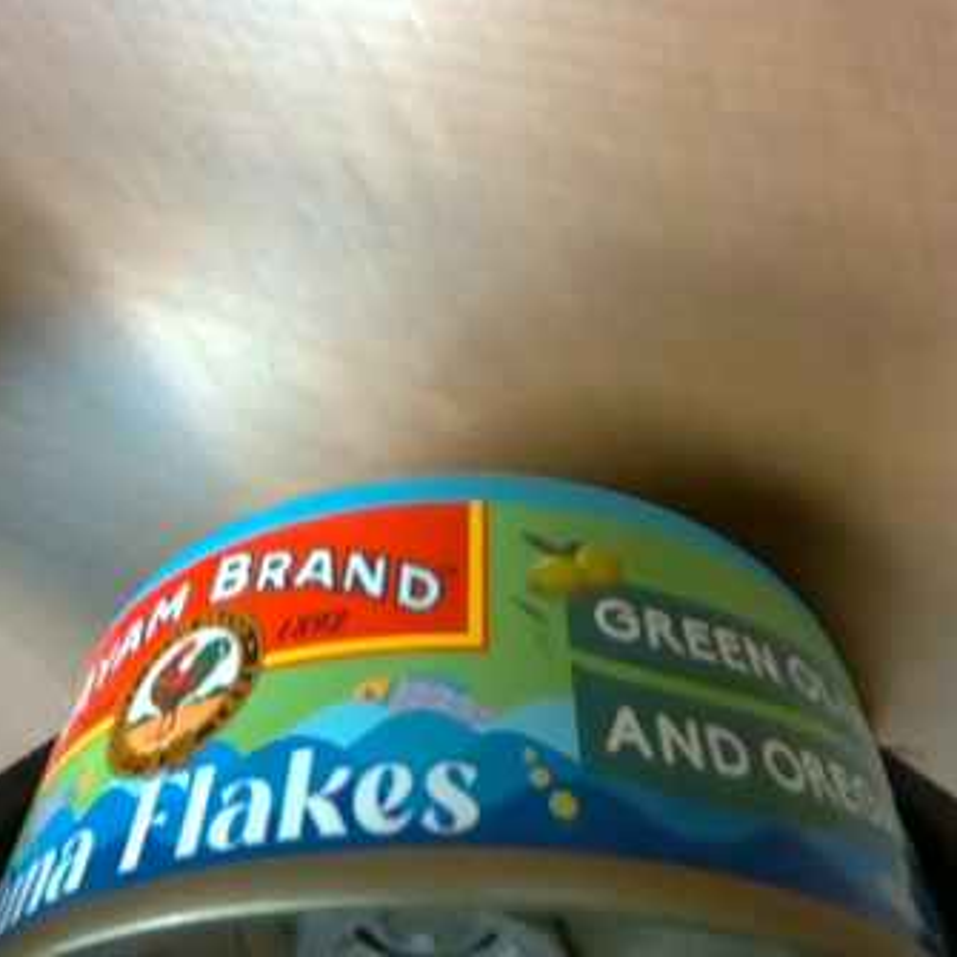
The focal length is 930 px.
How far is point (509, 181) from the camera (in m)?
0.08
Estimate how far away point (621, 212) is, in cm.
7.8
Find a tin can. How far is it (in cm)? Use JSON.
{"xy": [469, 727], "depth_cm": 5.8}
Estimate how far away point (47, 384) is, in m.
0.11
